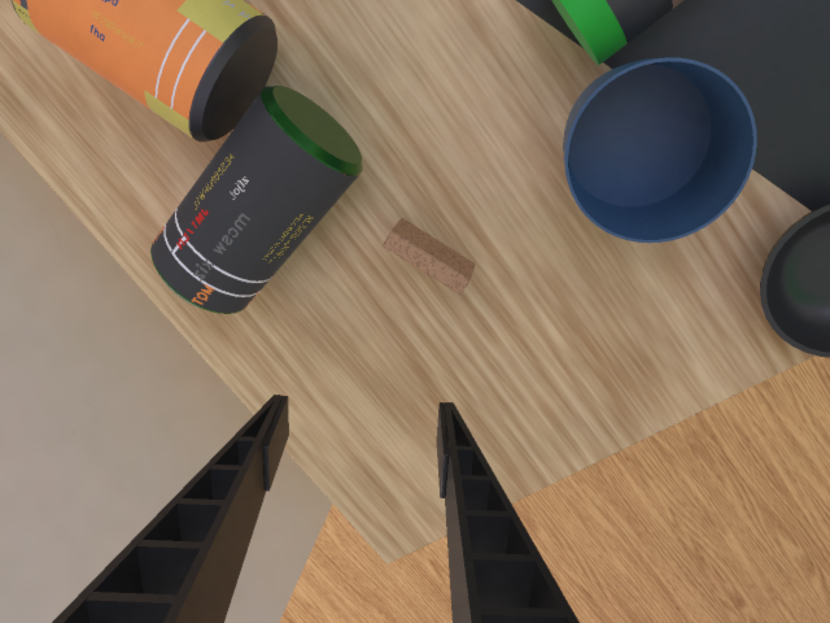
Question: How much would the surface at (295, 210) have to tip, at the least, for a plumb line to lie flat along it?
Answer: 48 deg

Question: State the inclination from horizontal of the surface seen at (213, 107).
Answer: 90 deg

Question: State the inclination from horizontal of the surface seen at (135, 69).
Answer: 21 deg

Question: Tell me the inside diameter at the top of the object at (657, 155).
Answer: 77mm

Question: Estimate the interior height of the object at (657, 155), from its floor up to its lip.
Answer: 62mm

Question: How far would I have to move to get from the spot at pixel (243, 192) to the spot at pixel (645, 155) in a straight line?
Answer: 213mm

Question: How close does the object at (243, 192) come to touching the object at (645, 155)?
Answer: 107mm

